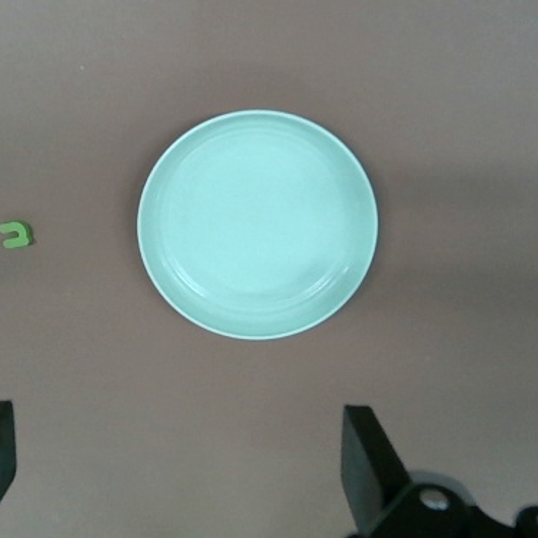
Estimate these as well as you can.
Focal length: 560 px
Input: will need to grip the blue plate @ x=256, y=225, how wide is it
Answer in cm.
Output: 19.8
